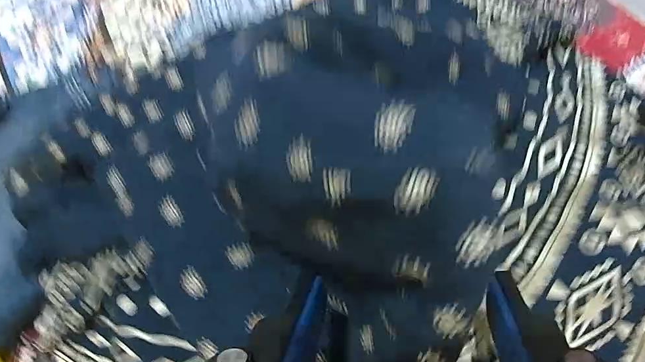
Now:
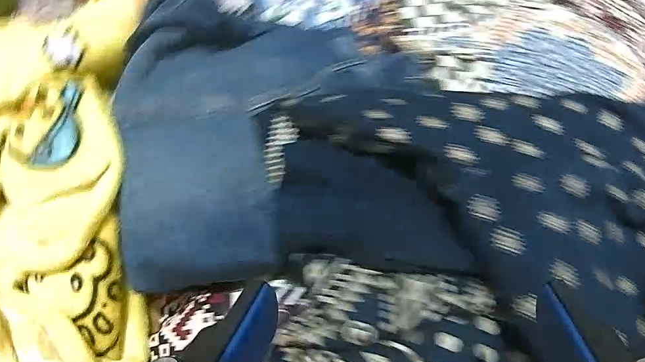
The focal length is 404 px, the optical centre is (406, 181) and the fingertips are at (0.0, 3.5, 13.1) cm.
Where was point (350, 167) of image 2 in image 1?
[52, 190]
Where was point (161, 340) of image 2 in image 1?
out of view
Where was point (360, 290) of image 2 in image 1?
[71, 284]
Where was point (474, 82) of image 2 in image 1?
[152, 65]
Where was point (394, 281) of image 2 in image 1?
[87, 265]
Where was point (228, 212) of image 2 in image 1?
[7, 263]
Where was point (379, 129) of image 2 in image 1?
[54, 154]
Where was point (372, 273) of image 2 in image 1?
[75, 265]
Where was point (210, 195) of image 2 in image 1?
out of view
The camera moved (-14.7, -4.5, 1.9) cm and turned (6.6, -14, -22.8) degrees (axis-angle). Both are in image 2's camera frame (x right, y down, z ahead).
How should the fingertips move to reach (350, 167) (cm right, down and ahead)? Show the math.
Match in image 1: (52, 190)
Lens distortion: too large to triangulate
Depth: about 24.1 cm
Right of the camera = (x - centre x) * depth / focal length = (350 - 406) * 24.1 / 404 = -3.3 cm
Down from the camera = (y - centre y) * depth / focal length = (167 - 181) * 24.1 / 404 = -0.8 cm
Offset = (right, down, depth) - fingertips = (-3.3, -0.8, 24.1) - (0.0, 3.5, 13.1) = (-3.3, -4.3, 11.0) cm
If I closed now, would that point be between the fingertips? no
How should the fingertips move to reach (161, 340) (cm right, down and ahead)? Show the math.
Match in image 1: out of view, so can't triangulate
Depth: about 21.7 cm
Right of the camera: about -16.3 cm
Down from the camera: about 10.6 cm
Offset = (right, down, depth) - fingertips = (-16.3, 10.6, 21.7) - (0.0, 3.5, 13.1) = (-16.3, 7.1, 8.6) cm
If I closed now, would that point be between the fingertips? no
